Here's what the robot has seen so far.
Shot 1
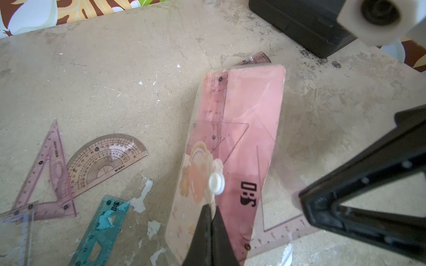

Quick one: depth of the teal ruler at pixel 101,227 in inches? 5.9 in.
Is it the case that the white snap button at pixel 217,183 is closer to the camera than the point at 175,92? Yes.
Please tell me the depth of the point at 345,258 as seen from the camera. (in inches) 5.9 in.
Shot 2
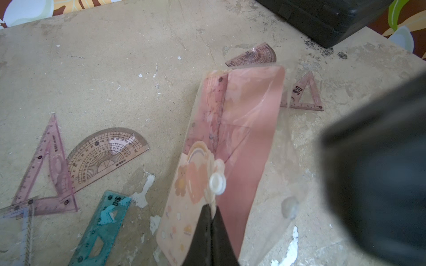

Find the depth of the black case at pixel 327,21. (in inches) 10.3 in.
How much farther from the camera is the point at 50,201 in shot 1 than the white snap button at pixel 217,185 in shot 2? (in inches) 2.9 in.
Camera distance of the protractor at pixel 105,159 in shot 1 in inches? 7.2 in.
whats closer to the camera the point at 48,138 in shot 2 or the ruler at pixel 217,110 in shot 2 The ruler at pixel 217,110 in shot 2.
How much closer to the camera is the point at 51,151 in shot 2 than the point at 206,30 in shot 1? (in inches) 5.9 in.
